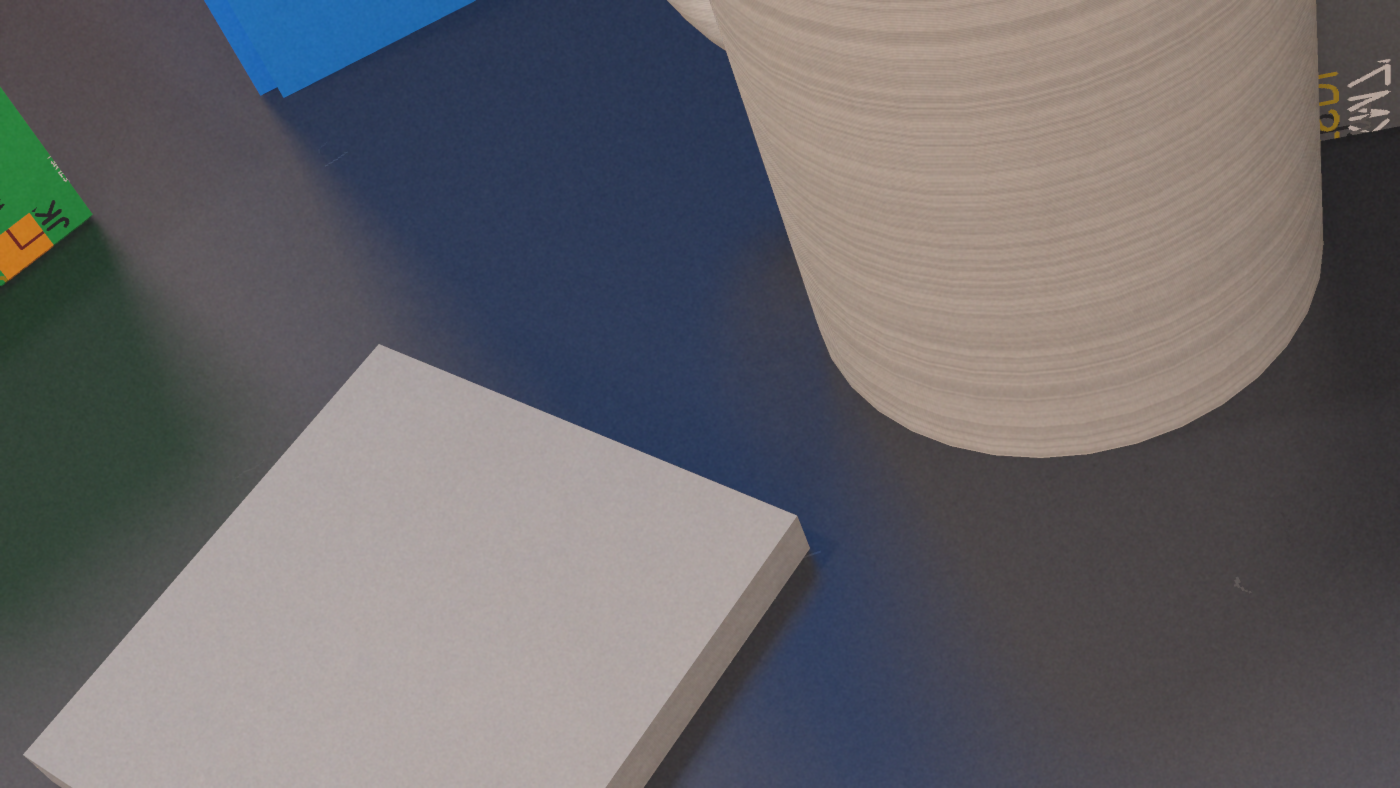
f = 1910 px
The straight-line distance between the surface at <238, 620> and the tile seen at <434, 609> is 2.8 cm.
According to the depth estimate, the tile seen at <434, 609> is 24.3 cm from the camera.
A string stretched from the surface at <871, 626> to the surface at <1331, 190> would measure 8.8 cm.
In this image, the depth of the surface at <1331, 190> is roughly 25.7 cm.
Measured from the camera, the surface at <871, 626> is 23.3 cm away.
